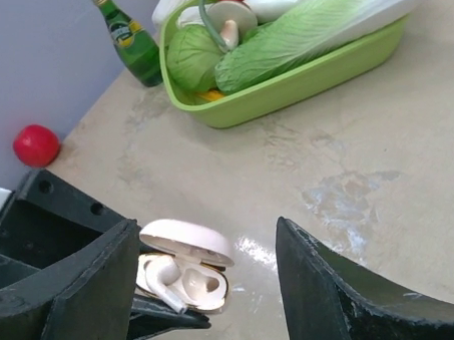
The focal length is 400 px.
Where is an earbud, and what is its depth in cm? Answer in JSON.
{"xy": [162, 271], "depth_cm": 19.8}
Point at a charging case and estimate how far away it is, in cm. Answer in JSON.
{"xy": [199, 251], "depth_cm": 19.4}
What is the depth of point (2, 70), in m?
0.675
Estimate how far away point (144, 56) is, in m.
0.680
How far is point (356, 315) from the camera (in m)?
0.067
